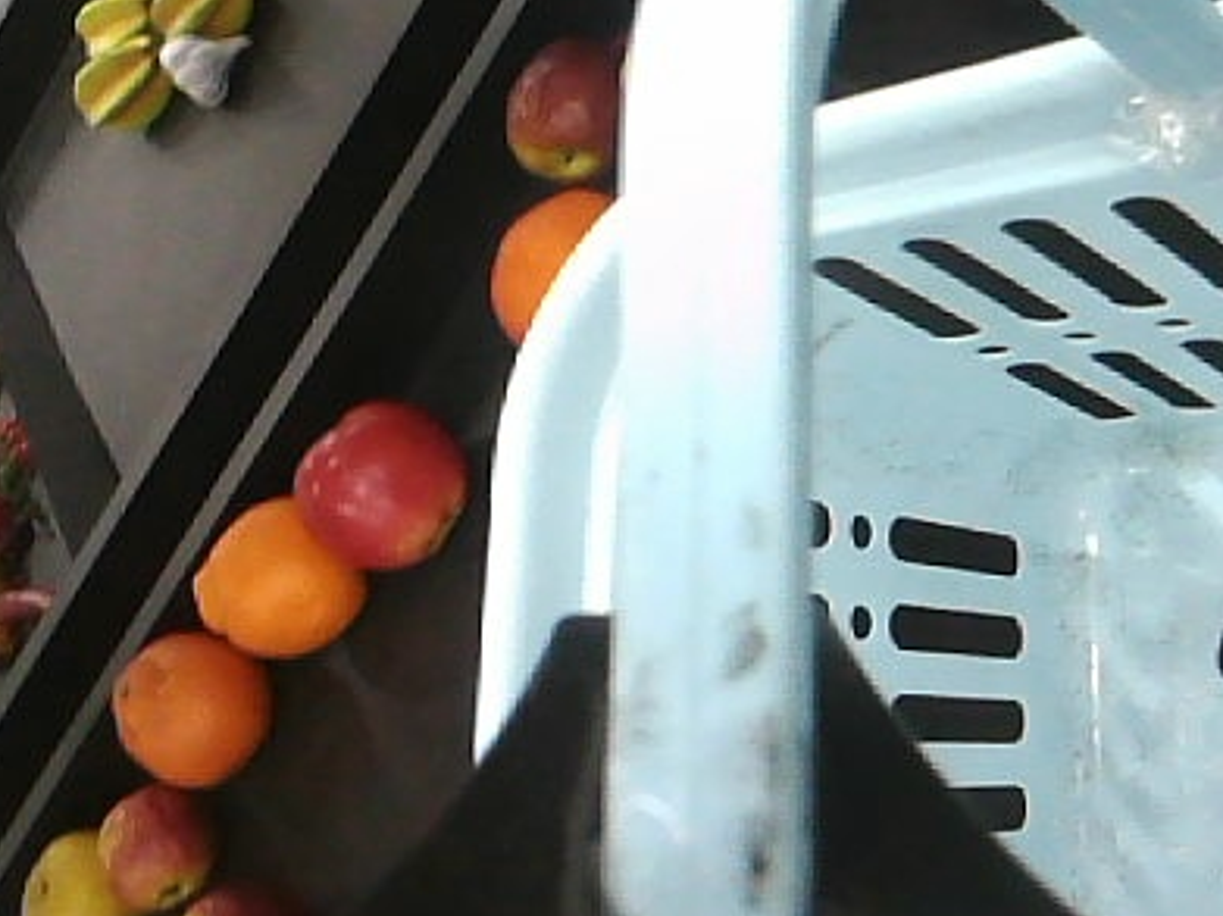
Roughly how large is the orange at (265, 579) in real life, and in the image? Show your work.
Actual size ~ 8.8 cm
Endpoints: (222, 532), (323, 642)
Size in pixels = sqrt((323 - 222)**2 + (642 - 532)**2) = 149 px
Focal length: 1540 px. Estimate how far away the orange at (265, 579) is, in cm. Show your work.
Distance from the camera = focal length * actual size / size in pixels = 1540 * 8.8 / 149 = 91.0 cm
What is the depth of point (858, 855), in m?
0.08
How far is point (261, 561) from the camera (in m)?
0.89
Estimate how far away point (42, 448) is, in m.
1.24
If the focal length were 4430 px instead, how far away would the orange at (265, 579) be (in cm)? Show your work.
Distance from the camera = focal length * actual size / size in pixels = 4430 * 8.8 / 149 = 261.6 cm
